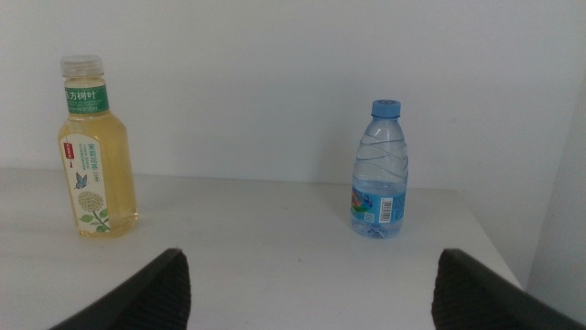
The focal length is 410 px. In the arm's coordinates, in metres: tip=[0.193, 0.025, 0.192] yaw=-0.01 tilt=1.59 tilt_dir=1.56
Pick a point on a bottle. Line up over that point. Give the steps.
Bottle: at (92, 138)
Spot straight below the gripper: below the image
Offset right in the image: about -0.219 m
Offset up in the image: about 0.323 m
Image right, in the arm's axes = (cos(yaw), sin(yaw)) = (cos(-0.01), sin(-0.01)) = (1.000, -0.010)
Image up, in the arm's axes = (-sin(yaw), cos(yaw)) = (0.010, 1.000)
Move = offset right * image right + offset up * image up = -0.219 * (1.000, -0.010) + 0.323 * (0.010, 1.000) = (-0.216, 0.325) m
Goal = tip + move = (0.193, 0.025) + (-0.216, 0.325) = (-0.023, 0.350) m
Distance to move = sqrt((-0.216)^2 + 0.325^2) = 0.390 m
Already lined up (within 0.02 m)? 0.390 >= 0.02, so no
